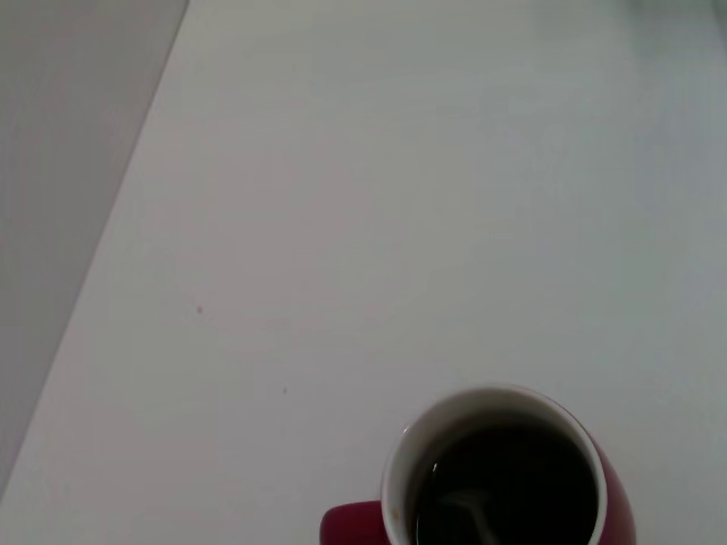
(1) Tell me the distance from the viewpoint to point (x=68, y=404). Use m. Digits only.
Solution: 0.463
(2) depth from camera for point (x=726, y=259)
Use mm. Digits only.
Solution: 352
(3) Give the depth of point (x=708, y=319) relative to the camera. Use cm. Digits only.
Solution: 33.9
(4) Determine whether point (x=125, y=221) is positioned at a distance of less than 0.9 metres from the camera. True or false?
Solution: True.
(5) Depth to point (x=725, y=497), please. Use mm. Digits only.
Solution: 296
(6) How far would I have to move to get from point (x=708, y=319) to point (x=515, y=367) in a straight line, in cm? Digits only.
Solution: 9.4
